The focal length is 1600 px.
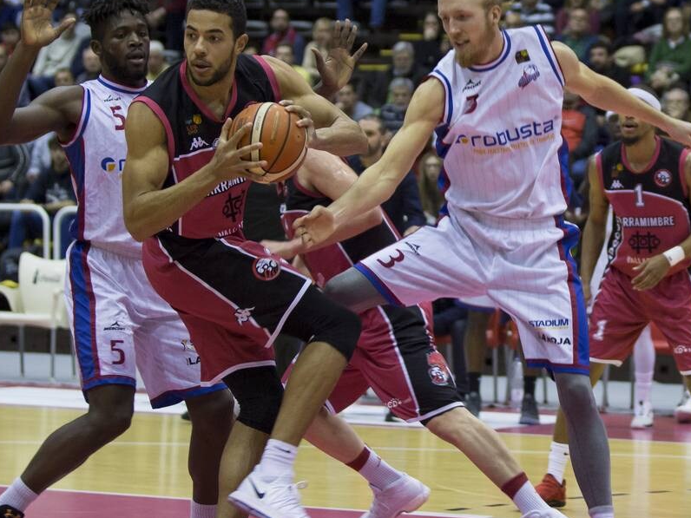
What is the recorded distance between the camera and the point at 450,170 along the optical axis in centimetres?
584

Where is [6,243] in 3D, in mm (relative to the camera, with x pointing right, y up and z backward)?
(-3577, 165, -16769)

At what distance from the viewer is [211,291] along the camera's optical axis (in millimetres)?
5164

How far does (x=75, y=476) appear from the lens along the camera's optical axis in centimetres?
835

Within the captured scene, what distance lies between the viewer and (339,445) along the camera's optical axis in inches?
258

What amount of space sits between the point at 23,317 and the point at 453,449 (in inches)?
207

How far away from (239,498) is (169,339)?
1.07 m

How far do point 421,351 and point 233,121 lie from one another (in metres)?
1.95

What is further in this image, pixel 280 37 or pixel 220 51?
pixel 280 37

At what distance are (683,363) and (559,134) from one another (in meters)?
2.38

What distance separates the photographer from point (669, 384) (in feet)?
47.9

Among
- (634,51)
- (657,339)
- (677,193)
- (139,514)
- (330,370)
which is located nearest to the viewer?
(330,370)

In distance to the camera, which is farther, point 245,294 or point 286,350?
point 286,350

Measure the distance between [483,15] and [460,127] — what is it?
41 cm

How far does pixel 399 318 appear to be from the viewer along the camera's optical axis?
6647 mm

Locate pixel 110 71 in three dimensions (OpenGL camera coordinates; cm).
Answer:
(-88, 70, -597)

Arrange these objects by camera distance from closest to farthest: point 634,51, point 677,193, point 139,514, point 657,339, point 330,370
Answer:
point 330,370
point 139,514
point 677,193
point 657,339
point 634,51

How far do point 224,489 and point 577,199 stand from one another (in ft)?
27.7

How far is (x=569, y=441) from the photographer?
551 centimetres

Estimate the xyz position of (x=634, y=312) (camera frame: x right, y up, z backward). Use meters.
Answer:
(1.44, -0.27, -8.06)

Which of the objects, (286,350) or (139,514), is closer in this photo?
(139,514)

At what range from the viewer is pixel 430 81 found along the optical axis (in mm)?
5744

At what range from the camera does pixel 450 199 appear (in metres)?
5.83
